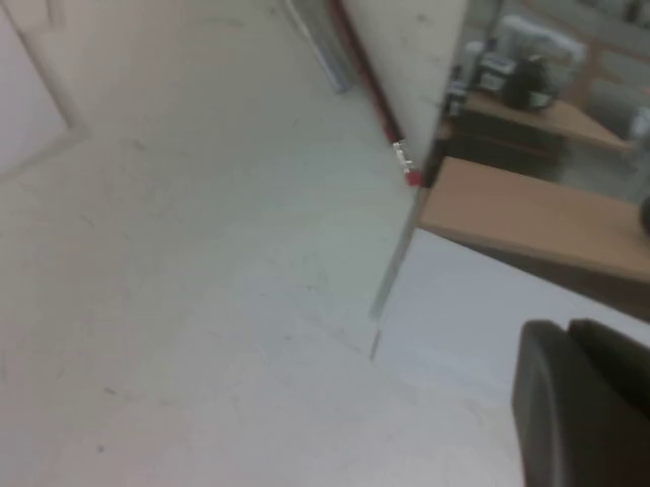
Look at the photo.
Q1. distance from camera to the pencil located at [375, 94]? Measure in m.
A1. Approximately 0.288 m.

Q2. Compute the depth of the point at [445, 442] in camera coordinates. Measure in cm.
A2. Looks like 26.8 cm.

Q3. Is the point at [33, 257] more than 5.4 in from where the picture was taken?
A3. Yes

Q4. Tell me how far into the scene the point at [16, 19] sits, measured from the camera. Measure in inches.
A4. The point at [16, 19] sits about 12.0 in away.

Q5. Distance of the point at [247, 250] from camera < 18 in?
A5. Yes

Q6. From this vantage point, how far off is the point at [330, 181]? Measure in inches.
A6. Around 11.2 in.

